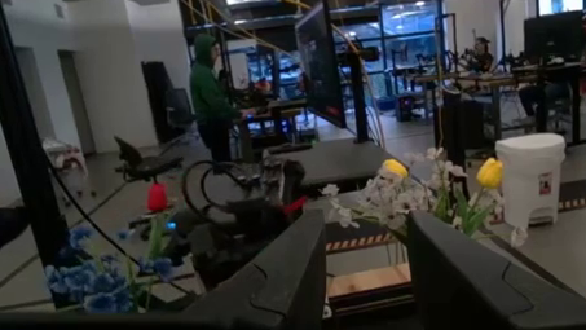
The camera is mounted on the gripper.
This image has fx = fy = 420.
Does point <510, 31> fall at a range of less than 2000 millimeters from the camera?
no
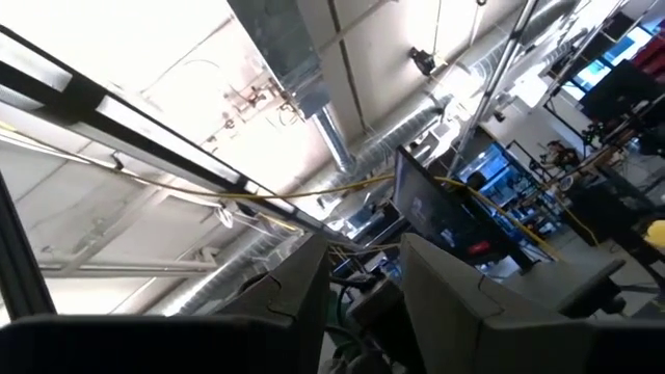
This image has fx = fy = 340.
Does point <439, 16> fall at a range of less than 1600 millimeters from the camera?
no
